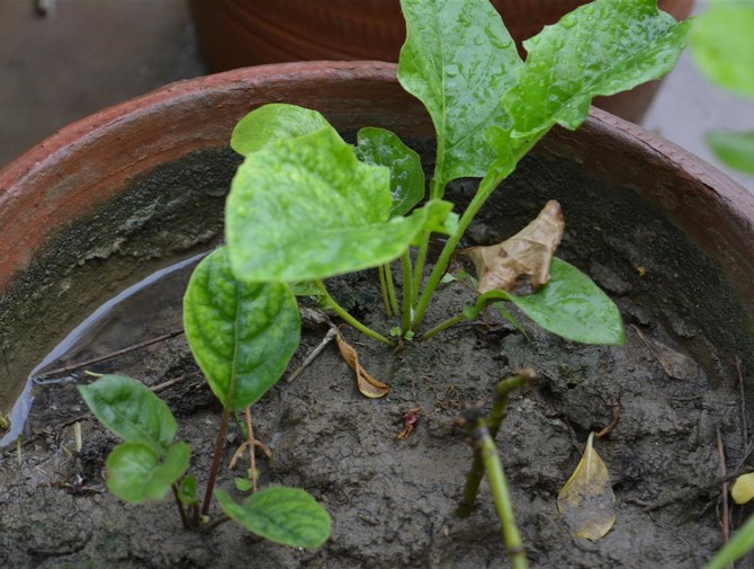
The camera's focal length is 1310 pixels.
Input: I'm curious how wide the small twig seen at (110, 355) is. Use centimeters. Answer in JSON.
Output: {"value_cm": 0.2}
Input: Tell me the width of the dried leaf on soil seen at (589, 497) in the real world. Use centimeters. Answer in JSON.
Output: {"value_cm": 2.0}
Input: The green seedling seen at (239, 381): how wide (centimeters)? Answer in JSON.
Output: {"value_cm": 9.2}
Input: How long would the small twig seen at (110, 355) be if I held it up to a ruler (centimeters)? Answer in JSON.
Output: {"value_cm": 6.1}
